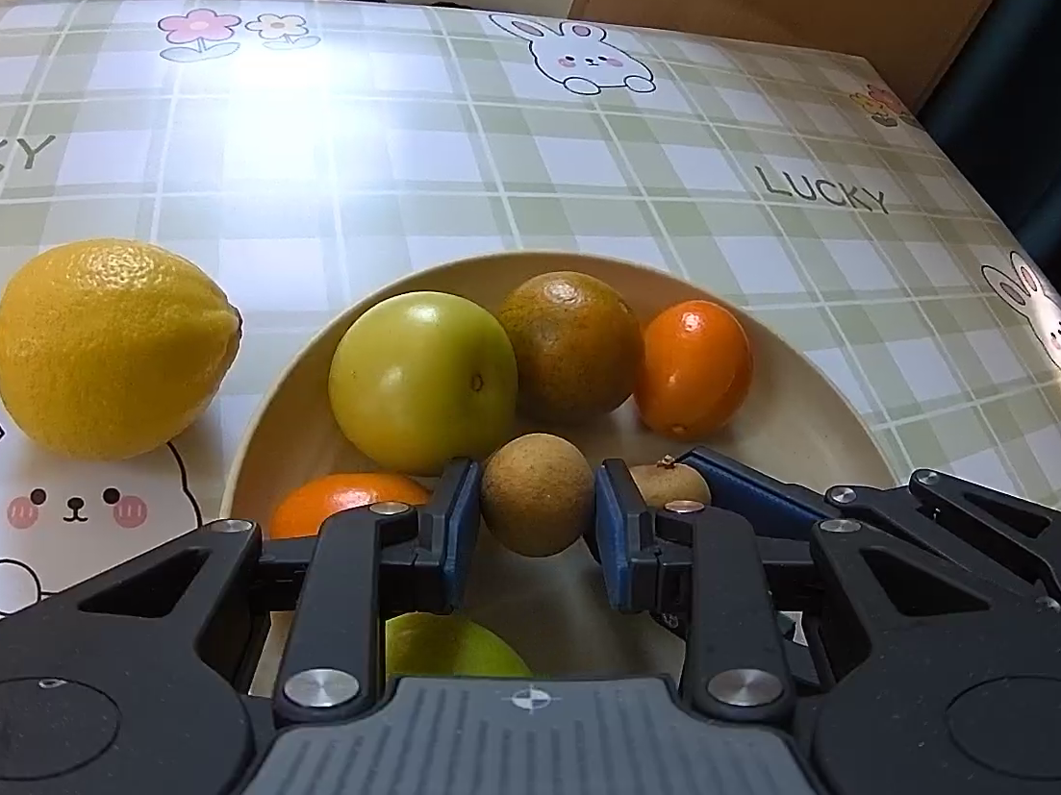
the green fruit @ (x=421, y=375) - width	0.04 meters
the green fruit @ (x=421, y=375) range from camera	0.16 meters
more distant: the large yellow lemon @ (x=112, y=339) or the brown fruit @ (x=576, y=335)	the brown fruit
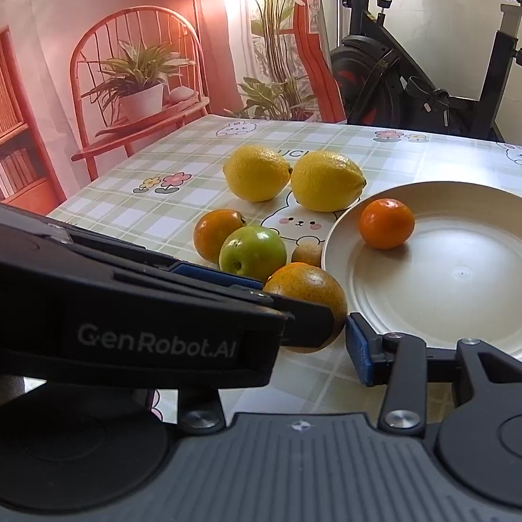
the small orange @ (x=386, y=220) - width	0.04 meters
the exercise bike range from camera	1.09 meters
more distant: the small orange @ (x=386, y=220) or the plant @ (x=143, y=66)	the plant
